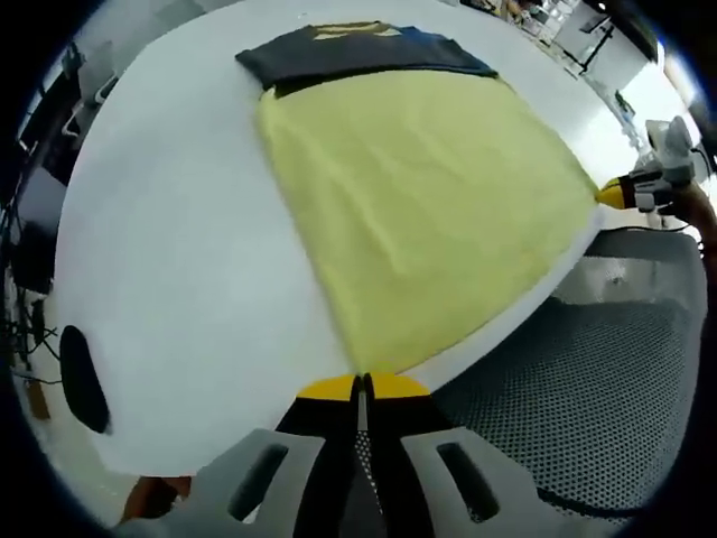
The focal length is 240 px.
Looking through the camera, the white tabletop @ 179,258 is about 0.13 metres away.
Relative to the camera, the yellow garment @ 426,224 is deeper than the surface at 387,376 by 0.05 metres.
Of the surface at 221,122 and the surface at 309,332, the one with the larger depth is the surface at 221,122.
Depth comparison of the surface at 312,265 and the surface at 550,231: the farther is the surface at 550,231.
